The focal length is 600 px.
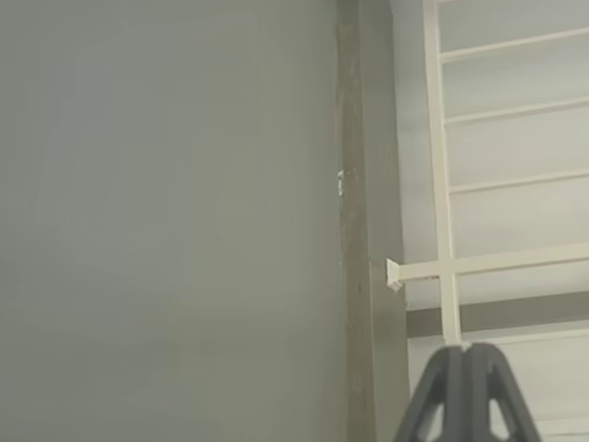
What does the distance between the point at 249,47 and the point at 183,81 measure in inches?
8.14

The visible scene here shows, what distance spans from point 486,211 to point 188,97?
693 millimetres

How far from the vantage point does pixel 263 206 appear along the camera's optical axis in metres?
1.030

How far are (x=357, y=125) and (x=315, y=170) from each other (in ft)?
0.556

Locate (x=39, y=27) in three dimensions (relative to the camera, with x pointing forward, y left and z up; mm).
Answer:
(734, 256, 200)

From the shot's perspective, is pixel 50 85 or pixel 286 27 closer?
pixel 50 85

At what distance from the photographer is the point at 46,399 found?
657 millimetres

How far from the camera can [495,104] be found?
1346 millimetres

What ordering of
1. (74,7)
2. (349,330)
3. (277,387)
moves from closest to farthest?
(74,7) → (277,387) → (349,330)

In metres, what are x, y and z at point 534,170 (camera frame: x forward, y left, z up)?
(1.261, -0.520, 0.116)

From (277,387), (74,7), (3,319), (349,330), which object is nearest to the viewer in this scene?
(3,319)

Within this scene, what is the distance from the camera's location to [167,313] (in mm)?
817

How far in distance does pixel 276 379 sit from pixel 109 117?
0.445 metres

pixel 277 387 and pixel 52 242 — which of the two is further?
pixel 277 387

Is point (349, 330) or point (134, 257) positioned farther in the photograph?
point (349, 330)

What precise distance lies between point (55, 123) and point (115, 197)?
0.333ft

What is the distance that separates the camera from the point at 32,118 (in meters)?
0.707

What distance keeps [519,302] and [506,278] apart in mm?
62

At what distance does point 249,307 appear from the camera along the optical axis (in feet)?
3.117

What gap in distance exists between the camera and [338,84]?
4.473 ft

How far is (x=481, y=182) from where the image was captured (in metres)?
1.313

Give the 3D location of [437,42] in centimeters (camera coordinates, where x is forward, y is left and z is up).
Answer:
(144.7, -33.9, 43.4)

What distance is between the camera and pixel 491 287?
4.122 ft
